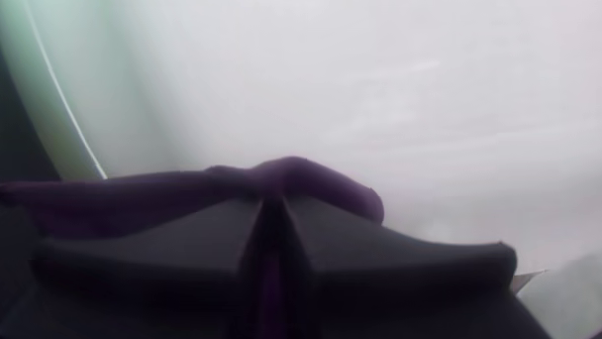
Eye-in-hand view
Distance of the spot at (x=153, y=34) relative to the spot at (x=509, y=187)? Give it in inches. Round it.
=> 33
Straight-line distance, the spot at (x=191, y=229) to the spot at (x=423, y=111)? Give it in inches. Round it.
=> 23
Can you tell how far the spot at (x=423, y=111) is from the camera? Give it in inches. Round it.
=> 23
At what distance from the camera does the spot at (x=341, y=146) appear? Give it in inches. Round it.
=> 27
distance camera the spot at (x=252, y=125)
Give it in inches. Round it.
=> 28
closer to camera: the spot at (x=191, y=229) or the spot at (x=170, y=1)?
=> spot at (x=191, y=229)
